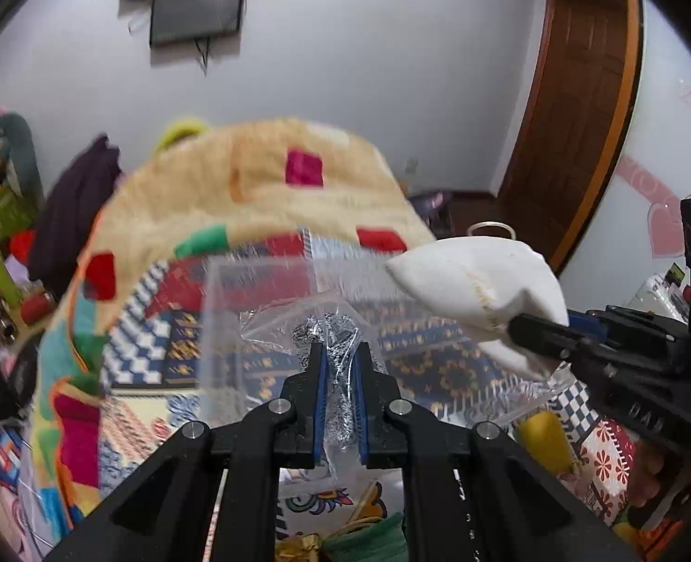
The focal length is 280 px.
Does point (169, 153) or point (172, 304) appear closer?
point (172, 304)

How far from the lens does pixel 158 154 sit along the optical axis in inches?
20.08

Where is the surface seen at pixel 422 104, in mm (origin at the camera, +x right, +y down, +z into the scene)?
(442, -998, 1343)

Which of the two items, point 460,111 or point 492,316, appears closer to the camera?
point 492,316

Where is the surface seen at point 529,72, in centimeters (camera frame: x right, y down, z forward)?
(131.8, -147.9, 127.1)

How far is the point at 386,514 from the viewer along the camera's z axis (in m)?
0.139

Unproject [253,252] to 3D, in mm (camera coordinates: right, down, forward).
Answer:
(-118, -36, 353)

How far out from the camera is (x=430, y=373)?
0.234m

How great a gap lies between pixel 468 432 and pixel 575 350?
0.079m

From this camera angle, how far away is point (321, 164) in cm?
57.7

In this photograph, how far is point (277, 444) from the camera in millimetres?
65

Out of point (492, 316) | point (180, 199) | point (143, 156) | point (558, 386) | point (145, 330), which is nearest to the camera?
point (492, 316)

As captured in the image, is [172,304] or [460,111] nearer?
[172,304]

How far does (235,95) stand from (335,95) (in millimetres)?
482

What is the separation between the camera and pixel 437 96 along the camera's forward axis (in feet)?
4.350

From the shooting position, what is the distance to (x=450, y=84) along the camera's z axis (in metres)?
1.288

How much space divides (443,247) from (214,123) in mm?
1318

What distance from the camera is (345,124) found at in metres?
1.301

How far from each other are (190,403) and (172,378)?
29 millimetres

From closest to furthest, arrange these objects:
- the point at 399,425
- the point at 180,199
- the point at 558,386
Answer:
the point at 399,425
the point at 558,386
the point at 180,199

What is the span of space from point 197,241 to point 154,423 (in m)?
0.304

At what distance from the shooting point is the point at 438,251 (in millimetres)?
147

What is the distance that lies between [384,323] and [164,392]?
0.204 metres
